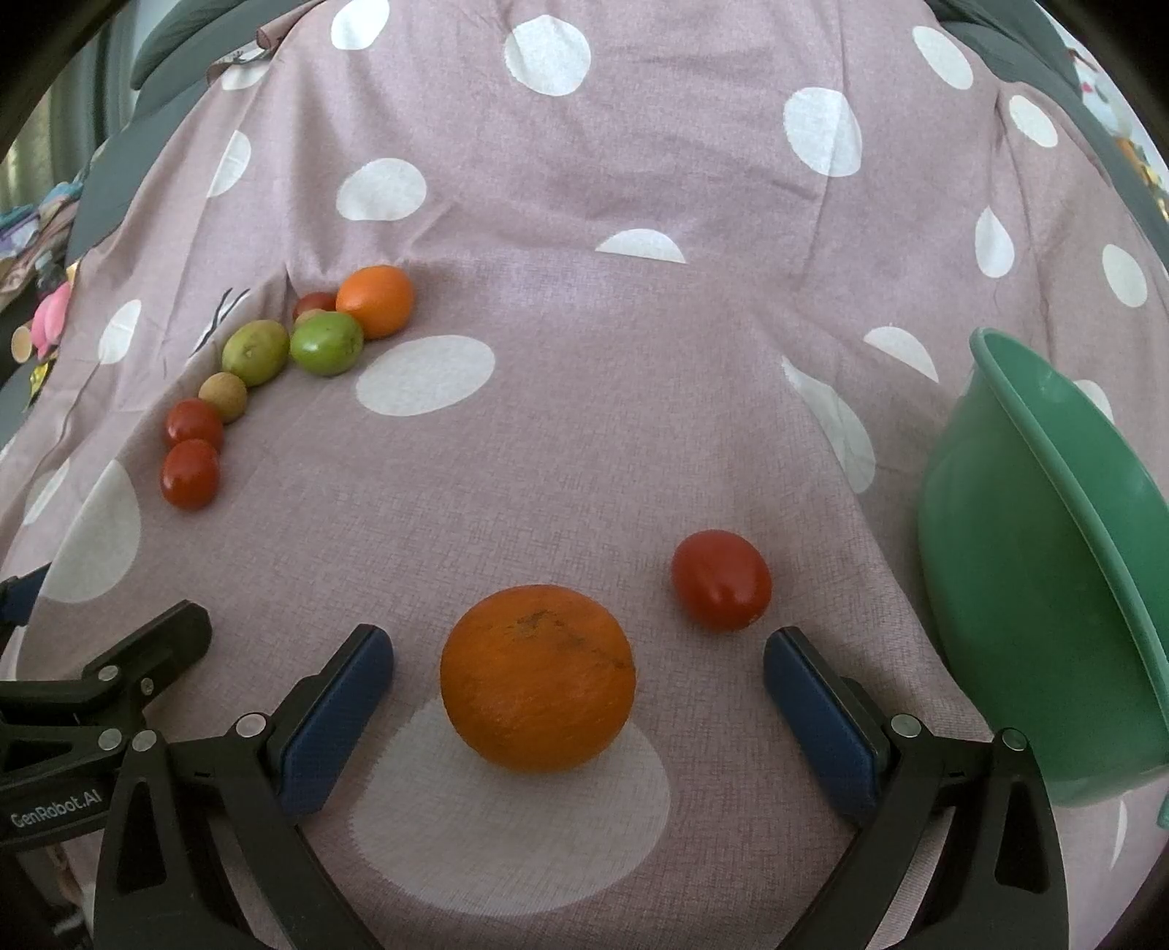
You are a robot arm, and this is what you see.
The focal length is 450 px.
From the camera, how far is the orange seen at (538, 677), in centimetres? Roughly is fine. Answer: approximately 8 cm
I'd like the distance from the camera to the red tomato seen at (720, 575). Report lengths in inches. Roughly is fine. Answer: approximately 4 in
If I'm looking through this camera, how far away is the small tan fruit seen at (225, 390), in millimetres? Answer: approximately 161 mm
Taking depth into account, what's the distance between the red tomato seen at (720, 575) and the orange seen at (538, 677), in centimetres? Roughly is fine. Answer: approximately 6 cm
